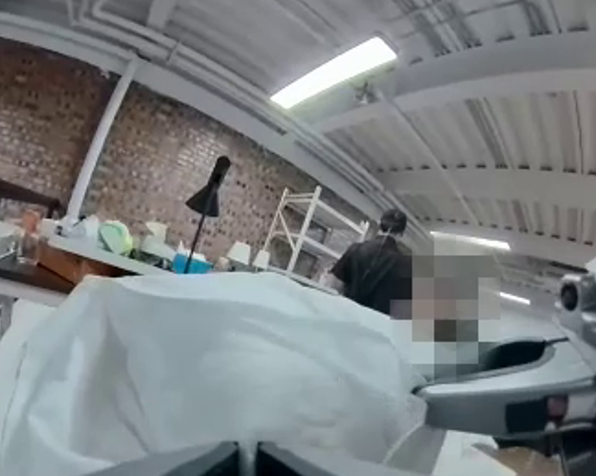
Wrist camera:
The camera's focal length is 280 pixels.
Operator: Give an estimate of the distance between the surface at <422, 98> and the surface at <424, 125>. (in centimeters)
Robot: I'd say 91.4 centimeters.
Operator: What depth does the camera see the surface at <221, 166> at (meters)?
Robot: Looks like 0.855 meters.
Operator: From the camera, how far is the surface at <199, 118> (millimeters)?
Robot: Estimated at 2913 millimeters.
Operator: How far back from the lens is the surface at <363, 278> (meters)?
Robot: Around 1.796 meters.
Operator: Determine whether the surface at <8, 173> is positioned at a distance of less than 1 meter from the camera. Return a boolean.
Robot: False
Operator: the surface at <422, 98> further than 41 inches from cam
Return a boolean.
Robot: True
